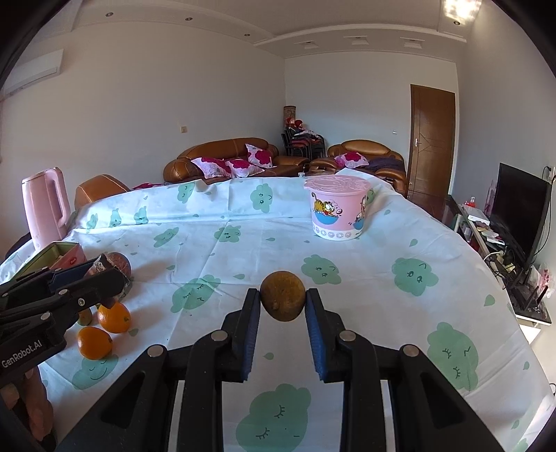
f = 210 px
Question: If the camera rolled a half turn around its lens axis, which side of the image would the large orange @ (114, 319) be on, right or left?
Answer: Right.

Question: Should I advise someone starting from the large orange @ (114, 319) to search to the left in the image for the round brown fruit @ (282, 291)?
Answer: No.

